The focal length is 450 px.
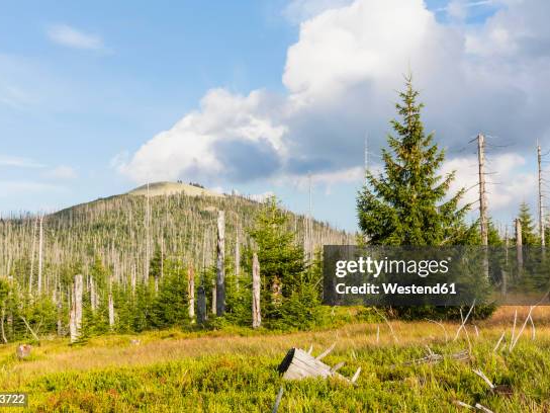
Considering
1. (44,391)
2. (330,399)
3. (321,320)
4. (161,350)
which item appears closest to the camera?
(330,399)

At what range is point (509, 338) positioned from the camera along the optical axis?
12.1 meters

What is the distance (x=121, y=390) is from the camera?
878 centimetres

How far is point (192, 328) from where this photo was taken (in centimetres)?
2668

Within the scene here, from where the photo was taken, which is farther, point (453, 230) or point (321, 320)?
point (321, 320)

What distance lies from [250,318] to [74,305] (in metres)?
18.5

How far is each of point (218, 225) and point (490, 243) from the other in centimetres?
2393

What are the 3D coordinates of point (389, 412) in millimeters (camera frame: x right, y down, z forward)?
(1629, 2924, 6479)

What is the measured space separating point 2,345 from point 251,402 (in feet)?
132

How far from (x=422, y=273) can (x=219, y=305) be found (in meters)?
13.0

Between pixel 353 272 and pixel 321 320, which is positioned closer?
pixel 353 272

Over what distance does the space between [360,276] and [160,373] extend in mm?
10122

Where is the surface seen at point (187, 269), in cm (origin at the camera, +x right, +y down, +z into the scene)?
(-805, 582, 4166)

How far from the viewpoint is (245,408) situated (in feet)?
22.6

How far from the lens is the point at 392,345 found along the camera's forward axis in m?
11.1

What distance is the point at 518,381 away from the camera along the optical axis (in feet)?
23.6

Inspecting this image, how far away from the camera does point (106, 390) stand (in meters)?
9.07

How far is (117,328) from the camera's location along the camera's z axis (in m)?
40.8

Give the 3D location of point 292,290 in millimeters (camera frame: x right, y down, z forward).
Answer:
(961, 4555, 24798)

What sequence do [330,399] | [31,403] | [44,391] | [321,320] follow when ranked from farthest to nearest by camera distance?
1. [321,320]
2. [44,391]
3. [31,403]
4. [330,399]

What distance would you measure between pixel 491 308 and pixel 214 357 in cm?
1222

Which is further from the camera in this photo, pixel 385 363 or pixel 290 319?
pixel 290 319

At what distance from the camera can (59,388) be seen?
9964mm
